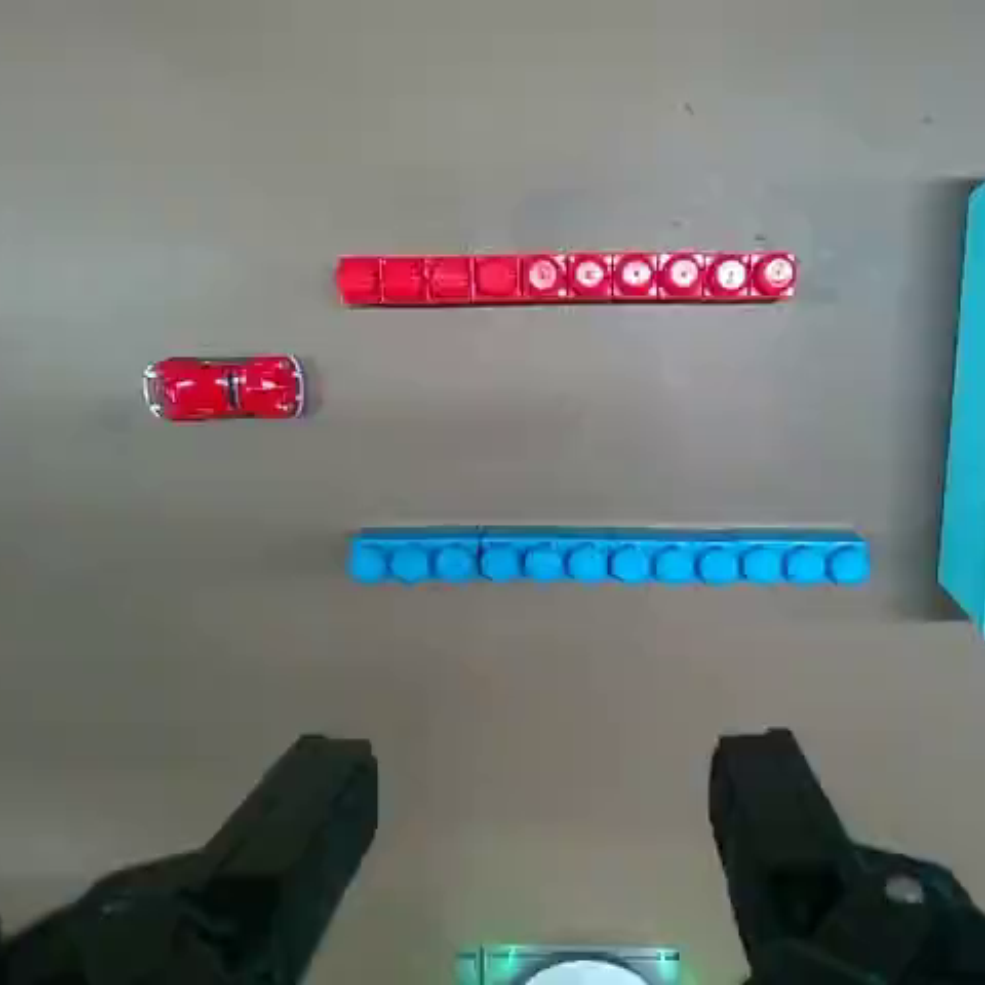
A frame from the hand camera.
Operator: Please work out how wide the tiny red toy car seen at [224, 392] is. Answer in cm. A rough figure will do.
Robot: 4 cm
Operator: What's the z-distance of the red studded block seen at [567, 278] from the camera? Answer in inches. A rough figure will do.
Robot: 21 in
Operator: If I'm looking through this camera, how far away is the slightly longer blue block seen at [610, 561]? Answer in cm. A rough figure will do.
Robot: 57 cm
